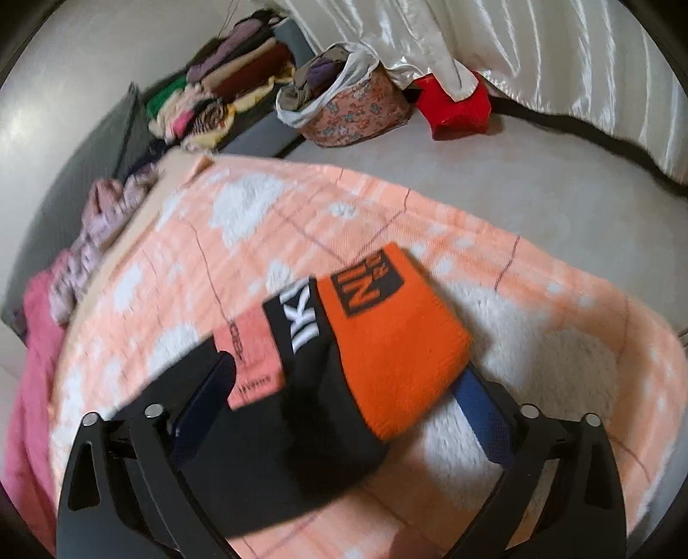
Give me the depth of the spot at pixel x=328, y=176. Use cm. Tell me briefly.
Its depth is about 19.2 centimeters.
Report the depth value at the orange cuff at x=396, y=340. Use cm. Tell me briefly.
9.2 centimeters from the camera.
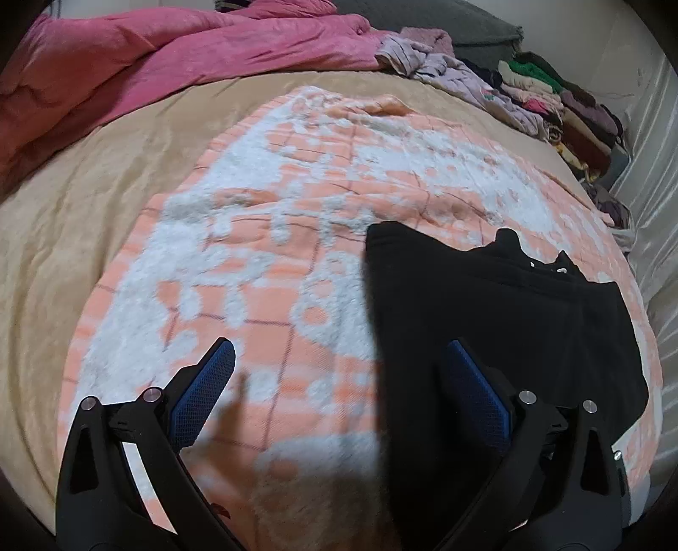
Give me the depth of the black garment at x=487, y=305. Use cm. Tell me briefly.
Its depth is about 16.0 centimeters.
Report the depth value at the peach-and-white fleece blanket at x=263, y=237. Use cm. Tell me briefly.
17.9 centimeters from the camera.
